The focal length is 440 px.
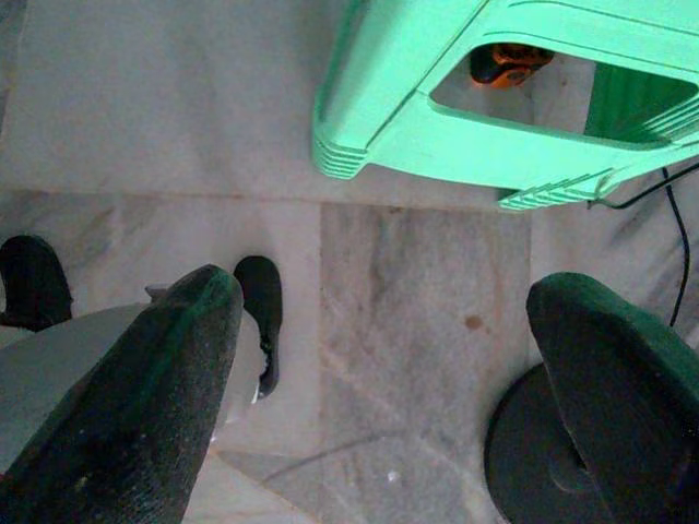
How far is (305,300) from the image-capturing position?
64.7 centimetres

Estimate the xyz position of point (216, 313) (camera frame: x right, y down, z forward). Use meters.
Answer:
(-0.026, 0.011, 0.086)

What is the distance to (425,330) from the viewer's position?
65.7 centimetres

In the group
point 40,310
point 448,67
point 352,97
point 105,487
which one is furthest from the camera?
point 40,310

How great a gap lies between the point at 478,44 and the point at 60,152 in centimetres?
60.7

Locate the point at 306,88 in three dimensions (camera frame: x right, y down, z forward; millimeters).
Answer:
(-63, -240, 631)

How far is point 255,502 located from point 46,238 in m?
0.48

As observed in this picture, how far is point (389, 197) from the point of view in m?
0.64

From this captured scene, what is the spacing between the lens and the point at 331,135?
0.41 meters

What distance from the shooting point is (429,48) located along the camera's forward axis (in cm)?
24.0

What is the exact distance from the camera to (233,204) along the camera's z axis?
0.64 meters

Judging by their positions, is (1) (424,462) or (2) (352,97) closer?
(2) (352,97)

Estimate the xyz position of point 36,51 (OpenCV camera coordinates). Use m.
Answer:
(-0.428, -0.280, 0.603)

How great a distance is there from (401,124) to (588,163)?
0.20 m

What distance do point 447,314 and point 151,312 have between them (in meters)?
0.61

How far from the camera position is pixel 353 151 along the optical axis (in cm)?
43.5

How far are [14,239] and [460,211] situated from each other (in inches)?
24.60

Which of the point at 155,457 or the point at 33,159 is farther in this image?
the point at 33,159

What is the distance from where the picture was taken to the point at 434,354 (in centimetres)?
65.9

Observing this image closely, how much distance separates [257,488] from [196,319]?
0.67 metres

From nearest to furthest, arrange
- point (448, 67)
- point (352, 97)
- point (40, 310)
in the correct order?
point (448, 67) < point (352, 97) < point (40, 310)

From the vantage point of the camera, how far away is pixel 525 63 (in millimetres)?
553

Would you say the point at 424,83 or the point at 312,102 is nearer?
the point at 424,83
